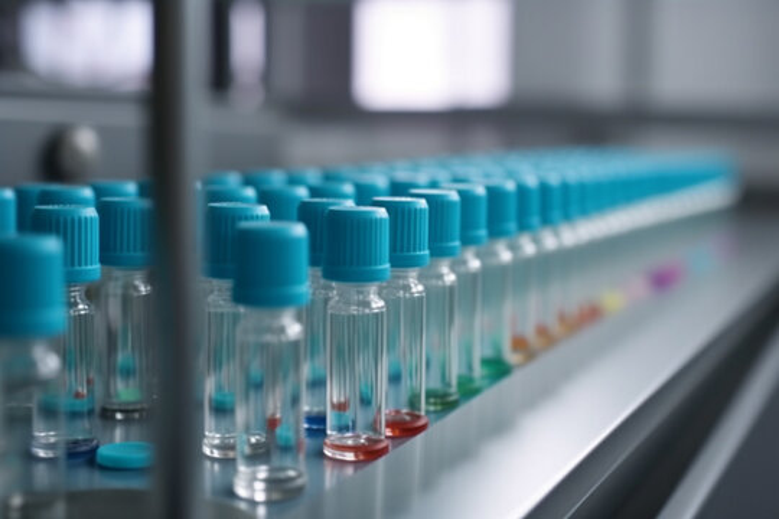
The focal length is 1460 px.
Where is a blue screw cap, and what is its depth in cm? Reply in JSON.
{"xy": [271, 264], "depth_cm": 25.4}
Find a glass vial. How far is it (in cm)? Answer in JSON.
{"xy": [270, 358], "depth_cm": 26.9}
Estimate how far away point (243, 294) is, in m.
0.255
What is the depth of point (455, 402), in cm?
32.8
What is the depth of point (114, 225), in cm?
28.8
